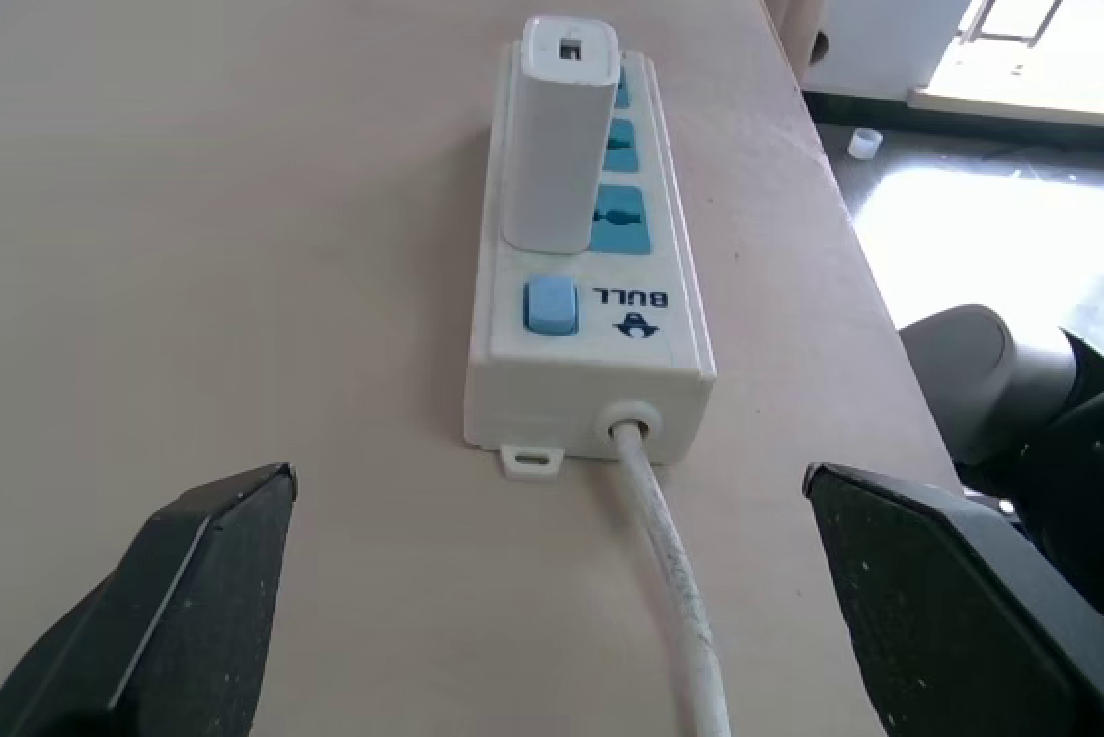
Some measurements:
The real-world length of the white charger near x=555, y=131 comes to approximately 0.055 m.
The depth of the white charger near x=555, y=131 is 0.175 m.
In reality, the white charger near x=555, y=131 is 0.023 m wide.
